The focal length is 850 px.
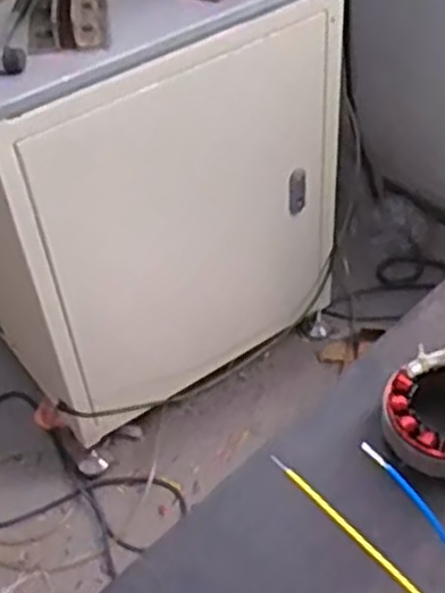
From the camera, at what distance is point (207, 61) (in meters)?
1.124

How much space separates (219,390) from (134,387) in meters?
0.193

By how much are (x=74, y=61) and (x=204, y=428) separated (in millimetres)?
731

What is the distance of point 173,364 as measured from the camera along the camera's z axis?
1439 millimetres

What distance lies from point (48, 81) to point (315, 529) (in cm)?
67.8

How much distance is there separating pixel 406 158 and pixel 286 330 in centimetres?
59.9

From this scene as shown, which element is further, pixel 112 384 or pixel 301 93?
pixel 112 384

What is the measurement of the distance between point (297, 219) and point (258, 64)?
308mm

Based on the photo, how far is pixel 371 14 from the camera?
1.803 metres

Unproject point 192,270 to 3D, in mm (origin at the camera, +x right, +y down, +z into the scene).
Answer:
(-47, -39, 1340)

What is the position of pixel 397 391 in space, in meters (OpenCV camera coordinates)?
(0.121, 0.065, 0.580)

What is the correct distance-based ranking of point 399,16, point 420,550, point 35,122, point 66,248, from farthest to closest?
point 399,16, point 66,248, point 35,122, point 420,550

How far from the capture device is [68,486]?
1466 millimetres

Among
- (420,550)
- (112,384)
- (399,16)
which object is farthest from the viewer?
(399,16)

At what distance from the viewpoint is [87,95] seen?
3.402ft

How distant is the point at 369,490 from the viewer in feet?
1.842

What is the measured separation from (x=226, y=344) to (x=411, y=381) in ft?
3.004

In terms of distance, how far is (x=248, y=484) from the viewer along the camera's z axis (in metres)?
0.560

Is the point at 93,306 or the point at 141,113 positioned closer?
the point at 141,113

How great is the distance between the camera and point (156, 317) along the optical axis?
135.3 centimetres

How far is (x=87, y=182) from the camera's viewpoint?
1.117m

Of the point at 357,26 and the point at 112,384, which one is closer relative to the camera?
the point at 112,384

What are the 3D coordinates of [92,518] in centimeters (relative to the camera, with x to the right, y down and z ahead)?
(-22.1, 37.8, 143.1)
